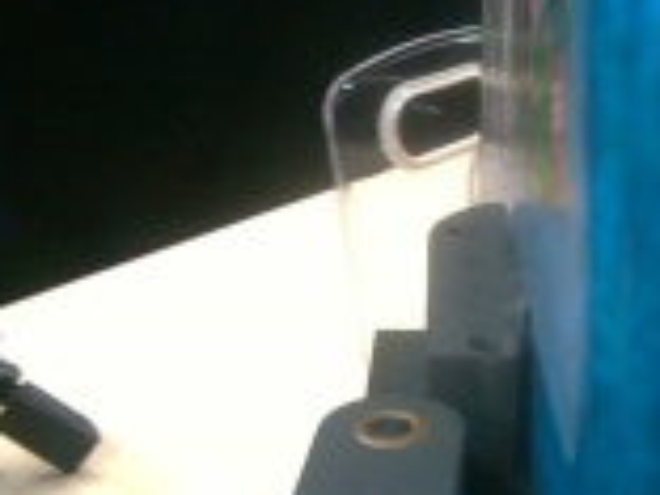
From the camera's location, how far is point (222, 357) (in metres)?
0.497

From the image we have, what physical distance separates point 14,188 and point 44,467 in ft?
2.926

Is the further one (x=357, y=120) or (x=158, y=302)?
(x=158, y=302)

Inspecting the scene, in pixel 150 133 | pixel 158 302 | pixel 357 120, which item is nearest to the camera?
pixel 357 120

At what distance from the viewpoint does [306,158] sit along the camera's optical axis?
157.3 cm

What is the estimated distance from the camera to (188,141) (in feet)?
4.679

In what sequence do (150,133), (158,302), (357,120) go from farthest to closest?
(150,133), (158,302), (357,120)

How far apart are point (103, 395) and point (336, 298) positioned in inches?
5.55

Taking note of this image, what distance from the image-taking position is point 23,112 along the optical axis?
49.19 inches

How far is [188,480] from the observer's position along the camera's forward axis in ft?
1.297

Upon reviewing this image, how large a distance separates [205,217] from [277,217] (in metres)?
0.779

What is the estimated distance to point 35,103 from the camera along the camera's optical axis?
125.9 cm

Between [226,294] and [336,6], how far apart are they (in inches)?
42.63

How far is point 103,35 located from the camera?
4.302 ft

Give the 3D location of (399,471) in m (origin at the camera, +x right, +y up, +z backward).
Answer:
(0.005, -0.016, -0.067)

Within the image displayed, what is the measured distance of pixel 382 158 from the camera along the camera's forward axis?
0.408 m

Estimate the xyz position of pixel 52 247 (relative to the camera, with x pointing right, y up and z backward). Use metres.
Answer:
(-0.369, 0.001, -1.307)

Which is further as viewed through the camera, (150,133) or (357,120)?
(150,133)

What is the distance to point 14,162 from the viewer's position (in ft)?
4.101

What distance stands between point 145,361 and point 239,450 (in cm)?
11.8

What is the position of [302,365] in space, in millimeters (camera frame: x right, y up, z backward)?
(-12, -60, -474)

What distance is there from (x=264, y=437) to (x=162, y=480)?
4.5 centimetres
